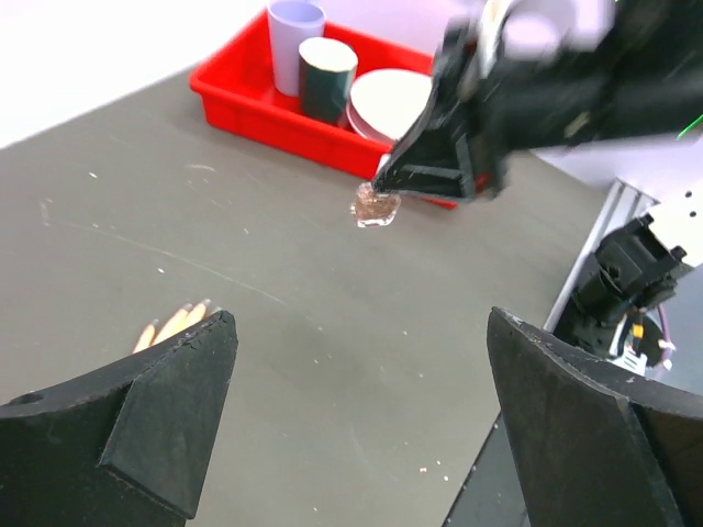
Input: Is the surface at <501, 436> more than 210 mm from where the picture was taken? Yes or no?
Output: yes
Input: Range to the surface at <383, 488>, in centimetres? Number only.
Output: 40.6
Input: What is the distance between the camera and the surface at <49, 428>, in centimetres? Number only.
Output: 6.3
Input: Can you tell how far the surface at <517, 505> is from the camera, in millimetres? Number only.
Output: 412
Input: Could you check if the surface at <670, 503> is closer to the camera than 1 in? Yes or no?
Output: no
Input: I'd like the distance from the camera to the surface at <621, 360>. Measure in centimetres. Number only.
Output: 52.9
